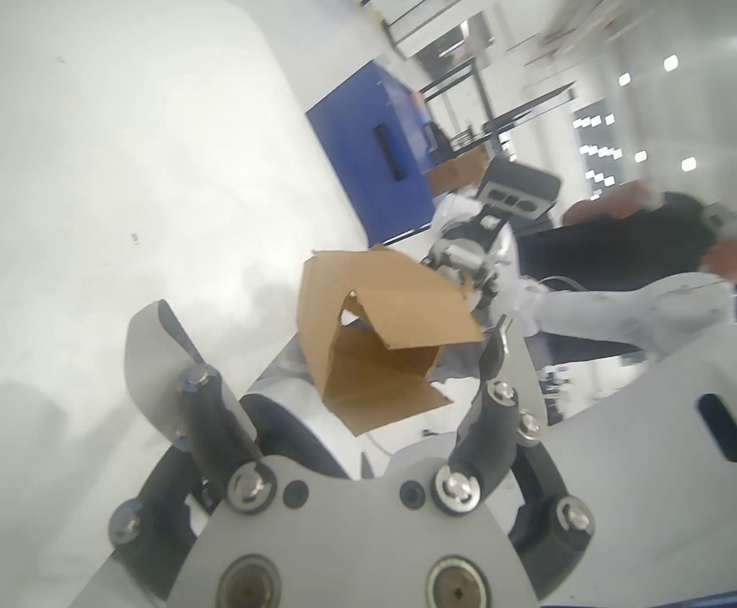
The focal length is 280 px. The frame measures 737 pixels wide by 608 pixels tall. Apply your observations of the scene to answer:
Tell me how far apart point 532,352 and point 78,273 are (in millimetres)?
925

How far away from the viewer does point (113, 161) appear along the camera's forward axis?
279 millimetres

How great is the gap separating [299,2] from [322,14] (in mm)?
537

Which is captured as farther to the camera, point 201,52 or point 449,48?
point 449,48

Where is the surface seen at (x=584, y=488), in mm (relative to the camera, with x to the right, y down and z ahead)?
(250, 204, 283)

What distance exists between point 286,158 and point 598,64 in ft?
26.952

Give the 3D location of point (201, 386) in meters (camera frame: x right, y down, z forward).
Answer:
(-0.044, 0.023, 0.076)

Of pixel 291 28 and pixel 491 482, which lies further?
pixel 291 28

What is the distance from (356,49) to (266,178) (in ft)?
14.448

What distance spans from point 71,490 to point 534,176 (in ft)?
1.504

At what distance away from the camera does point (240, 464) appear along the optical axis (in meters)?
0.063

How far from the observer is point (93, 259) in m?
0.245

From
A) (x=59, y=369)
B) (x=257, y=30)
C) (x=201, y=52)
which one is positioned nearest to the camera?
(x=59, y=369)

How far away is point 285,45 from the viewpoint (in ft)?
6.796

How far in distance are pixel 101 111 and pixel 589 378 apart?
585.8 cm

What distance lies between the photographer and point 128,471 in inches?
8.77

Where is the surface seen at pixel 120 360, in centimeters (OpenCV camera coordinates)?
(-21.8, 5.2, 24.3)

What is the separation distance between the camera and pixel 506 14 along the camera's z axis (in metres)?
4.939

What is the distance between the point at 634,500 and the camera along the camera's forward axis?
24.1cm

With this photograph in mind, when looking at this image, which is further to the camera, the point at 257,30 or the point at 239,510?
the point at 257,30

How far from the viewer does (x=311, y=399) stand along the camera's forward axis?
0.842m

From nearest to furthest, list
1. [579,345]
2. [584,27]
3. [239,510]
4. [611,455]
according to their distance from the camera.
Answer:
[239,510]
[611,455]
[579,345]
[584,27]

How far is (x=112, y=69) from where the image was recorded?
0.296 metres
